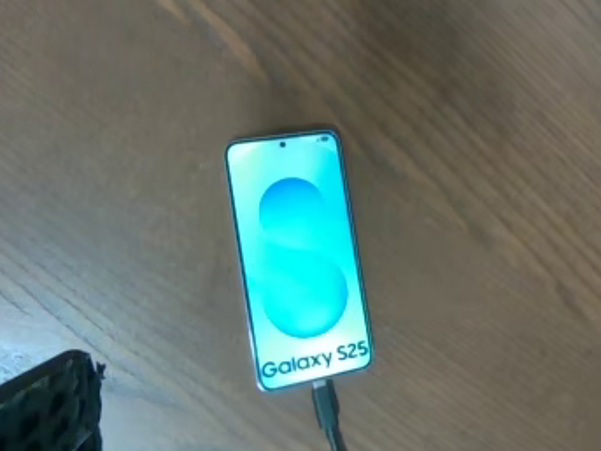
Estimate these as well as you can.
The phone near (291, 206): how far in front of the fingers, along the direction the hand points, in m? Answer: 0.227 m along the approach axis.
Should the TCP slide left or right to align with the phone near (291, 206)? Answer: Pretty sure it's left.
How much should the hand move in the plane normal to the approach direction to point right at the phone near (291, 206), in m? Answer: Shift 0.047 m to the left and 0.087 m down.
